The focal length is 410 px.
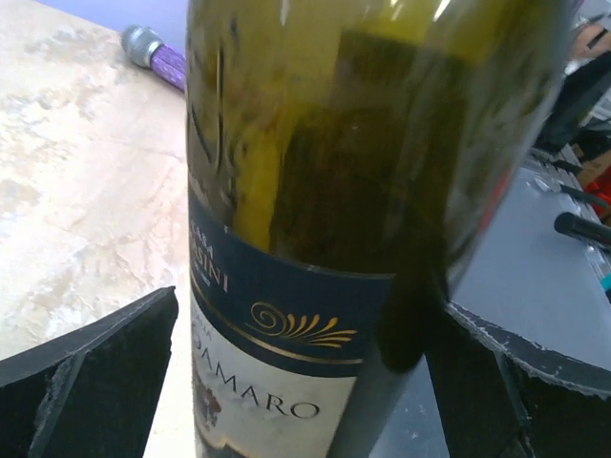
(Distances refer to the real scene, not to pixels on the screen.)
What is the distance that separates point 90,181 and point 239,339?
387mm

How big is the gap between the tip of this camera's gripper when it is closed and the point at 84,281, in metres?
0.275

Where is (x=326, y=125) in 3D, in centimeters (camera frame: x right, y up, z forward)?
(0.4, 1.7, 6.7)

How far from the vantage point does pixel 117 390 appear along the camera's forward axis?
0.340 feet

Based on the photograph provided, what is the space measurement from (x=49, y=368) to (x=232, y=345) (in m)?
0.037

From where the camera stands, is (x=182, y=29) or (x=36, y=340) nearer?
(x=36, y=340)

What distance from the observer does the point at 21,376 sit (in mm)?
76

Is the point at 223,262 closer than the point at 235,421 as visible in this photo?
Yes

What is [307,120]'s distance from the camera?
67mm

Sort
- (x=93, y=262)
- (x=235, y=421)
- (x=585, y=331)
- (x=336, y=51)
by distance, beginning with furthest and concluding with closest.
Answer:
(x=585, y=331), (x=93, y=262), (x=235, y=421), (x=336, y=51)

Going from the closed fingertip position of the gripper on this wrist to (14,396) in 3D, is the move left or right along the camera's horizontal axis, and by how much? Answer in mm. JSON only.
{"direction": "left", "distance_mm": 45}

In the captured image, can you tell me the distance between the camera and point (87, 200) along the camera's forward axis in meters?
0.403

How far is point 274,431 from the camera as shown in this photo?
0.111m

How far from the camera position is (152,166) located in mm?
460

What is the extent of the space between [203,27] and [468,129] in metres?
0.048

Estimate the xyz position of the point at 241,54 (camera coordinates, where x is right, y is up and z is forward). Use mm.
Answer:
(-10, 28, 65)

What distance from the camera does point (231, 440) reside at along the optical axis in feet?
0.397

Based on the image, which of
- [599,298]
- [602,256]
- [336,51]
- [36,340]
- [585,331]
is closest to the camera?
[336,51]

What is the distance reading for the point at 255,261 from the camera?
0.083 m

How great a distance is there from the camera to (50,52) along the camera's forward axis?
525 mm

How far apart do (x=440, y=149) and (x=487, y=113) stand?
1.0 centimetres

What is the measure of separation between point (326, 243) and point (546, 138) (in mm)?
925

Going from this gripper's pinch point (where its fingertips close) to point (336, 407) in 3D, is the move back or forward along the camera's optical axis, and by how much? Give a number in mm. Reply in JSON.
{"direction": "back", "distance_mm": 41}

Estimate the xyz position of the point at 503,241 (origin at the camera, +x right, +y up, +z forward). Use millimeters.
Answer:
(287, -19, 583)

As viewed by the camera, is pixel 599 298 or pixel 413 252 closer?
pixel 413 252

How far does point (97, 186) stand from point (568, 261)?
648 millimetres

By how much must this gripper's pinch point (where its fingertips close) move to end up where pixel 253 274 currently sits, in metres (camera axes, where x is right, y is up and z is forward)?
(-0.007, 0.016, -0.063)
